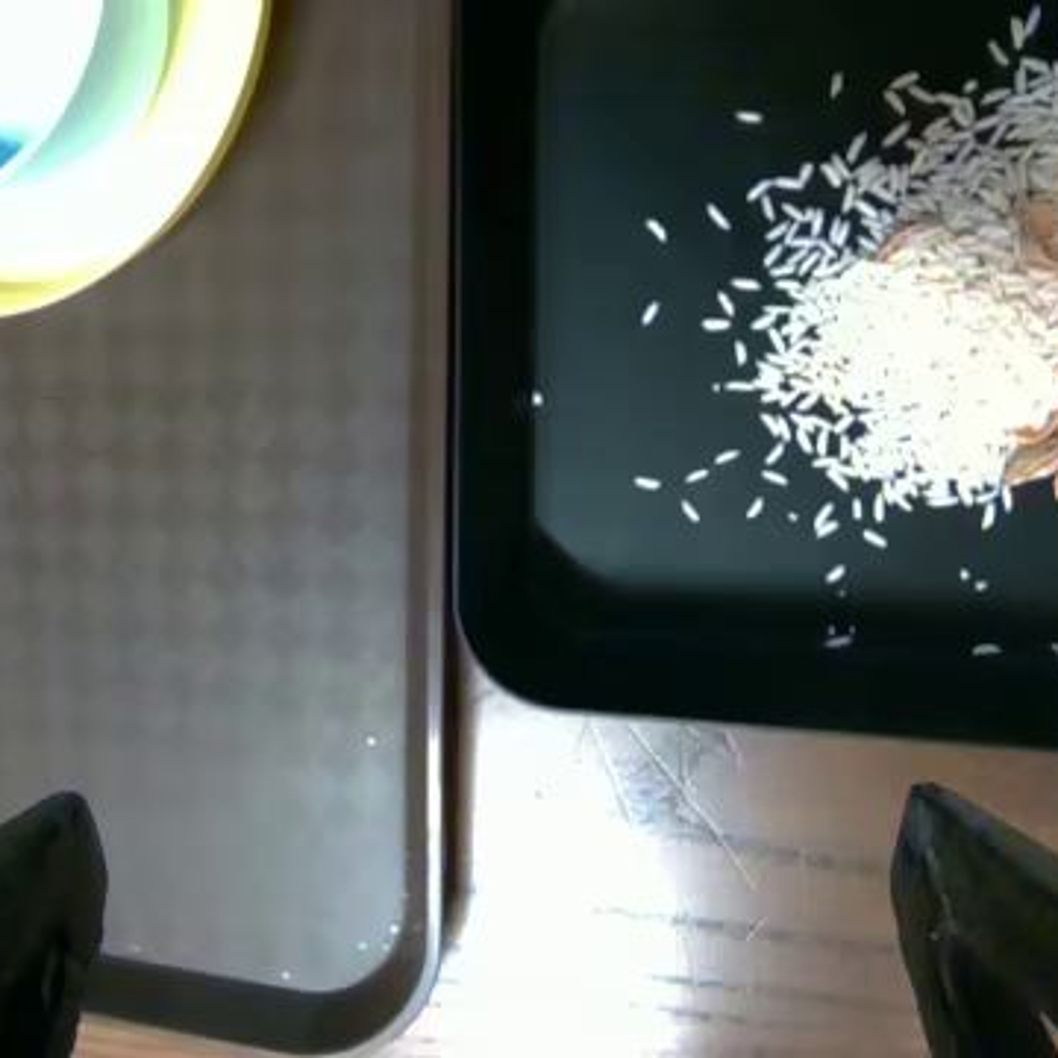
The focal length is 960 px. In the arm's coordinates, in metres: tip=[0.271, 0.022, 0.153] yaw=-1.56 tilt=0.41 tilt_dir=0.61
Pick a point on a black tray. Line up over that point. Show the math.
Black tray: at (642, 612)
Going straight down, the gripper lands at: (631, 601)
Error right in the image ≈ 0.003 m
Error up in the image ≈ -0.003 m
Image right, in the arm's axes = (cos(yaw), sin(yaw)) = (cos(-1.56), sin(-1.56)) = (0.011, -1.000)
Image up, in the arm's axes = (-sin(yaw), cos(yaw)) = (1.000, 0.011)
Move = error right · image right + error up · image up = 0.003 · (0.011, -1.000) + (-0.003) · (1.000, 0.011) = (-0.003, -0.003) m
Target = tip + move = (0.271, 0.022) + (-0.003, -0.003) = (0.268, 0.019) m
Length of the move = √((-0.003)² + (-0.003)²) = 0.004 m
Lined up before moving (within 0.02 m)? 0.004 < 0.02, so yes
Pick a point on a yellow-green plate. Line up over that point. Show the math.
Yellow-green plate: at (216, 77)
Going straight down, the gripper lands at: (631, 601)
Error right in the image ≈ -0.112 m
Error up in the image ≈ 0.139 m
Image right, in the arm's axes = (cos(yaw), sin(yaw)) = (cos(-1.56), sin(-1.56)) = (0.011, -1.000)
Image up, in the arm's axes = (-sin(yaw), cos(yaw)) = (1.000, 0.011)
Move = error right · image right + error up · image up = -0.112 · (0.011, -1.000) + 0.139 · (1.000, 0.011) = (0.138, 0.114) m
Target = tip + move = (0.271, 0.022) + (0.138, 0.114) = (0.409, 0.136) m
Length of the move = √(0.138² + 0.114²) = 0.179 m
Lined up before moving (within 0.02 m)? 0.179 ≥ 0.02, so no
